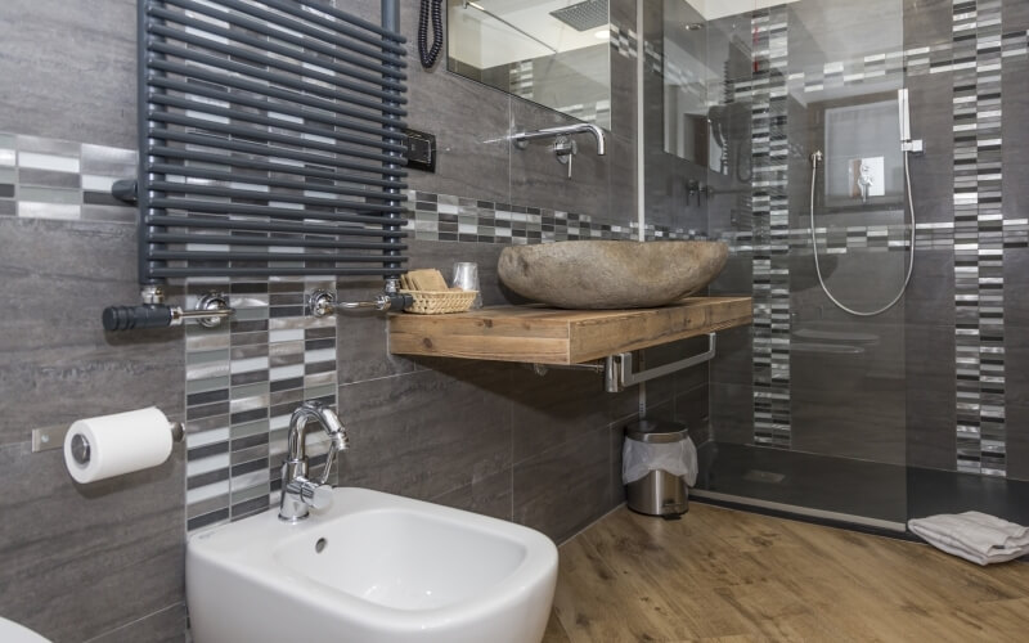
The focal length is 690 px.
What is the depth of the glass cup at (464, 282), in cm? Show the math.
Opposite edges: (466, 261), (472, 307)
Physical span: about 11.8 cm
Apparent span = sqrt((472 - 466)^2 + (307 - 261)^2) = 46 px
Distance = focal length * physical span / apparent span = 690 * 11.8 / 46 = 177.0 cm
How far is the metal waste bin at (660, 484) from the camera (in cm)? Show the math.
Opposite edges: (657, 419), (655, 516)
Physical span: about 36.5 cm
Apparent span = sqrt((657 - 655)^2 + (516 - 419)^2) = 97 px
Distance = focal length * physical span / apparent span = 690 * 36.5 / 97 = 259.6 cm
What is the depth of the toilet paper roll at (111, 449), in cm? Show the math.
Opposite edges: (63, 456), (173, 431)
Physical span: about 16.7 cm
Apparent span = sqrt((173 - 63)^2 + (456 - 431)^2) = 113 px
Distance = focal length * physical span / apparent span = 690 * 16.7 / 113 = 102.0 cm
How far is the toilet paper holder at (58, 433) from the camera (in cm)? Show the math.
Opposite edges: (32, 440), (184, 428)
Physical span: about 22.5 cm
Apparent span = sqrt((184 - 32)^2 + (440 - 428)^2) = 152 px
Distance = focal length * physical span / apparent span = 690 * 22.5 / 152 = 102.1 cm
